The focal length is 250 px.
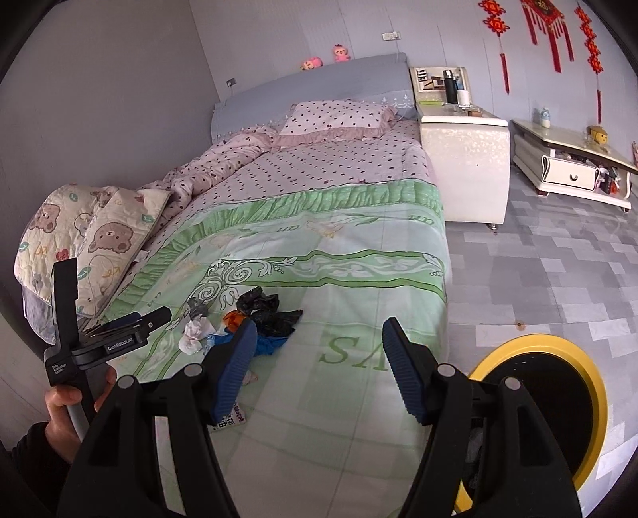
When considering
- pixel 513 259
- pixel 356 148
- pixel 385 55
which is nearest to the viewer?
pixel 513 259

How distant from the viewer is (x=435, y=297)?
0.38 meters

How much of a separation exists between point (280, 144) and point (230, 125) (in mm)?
930

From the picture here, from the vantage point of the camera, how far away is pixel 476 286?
89.2 centimetres

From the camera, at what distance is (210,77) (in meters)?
2.03

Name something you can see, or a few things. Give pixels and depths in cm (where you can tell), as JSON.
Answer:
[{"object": "white nightstand", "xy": [467, 159], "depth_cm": 94.1}, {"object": "low TV cabinet", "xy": [573, 167]}, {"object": "yellow-rimmed black bin", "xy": [550, 398]}]

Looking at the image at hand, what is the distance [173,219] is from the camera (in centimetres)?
109.9

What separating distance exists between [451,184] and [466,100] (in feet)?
2.28

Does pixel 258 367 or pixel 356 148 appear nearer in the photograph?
pixel 258 367

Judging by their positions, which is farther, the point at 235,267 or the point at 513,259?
the point at 513,259

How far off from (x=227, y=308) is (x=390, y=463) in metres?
0.43

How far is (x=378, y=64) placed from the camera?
1457mm

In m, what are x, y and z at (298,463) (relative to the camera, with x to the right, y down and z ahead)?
(-0.027, 0.252, 0.222)

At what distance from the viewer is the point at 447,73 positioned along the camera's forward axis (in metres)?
1.17

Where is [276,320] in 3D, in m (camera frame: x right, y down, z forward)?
(-0.074, 0.106, 0.405)

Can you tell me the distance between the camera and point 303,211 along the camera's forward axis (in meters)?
0.73

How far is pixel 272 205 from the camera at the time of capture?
2.832 feet

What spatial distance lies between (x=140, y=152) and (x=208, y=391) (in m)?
2.28
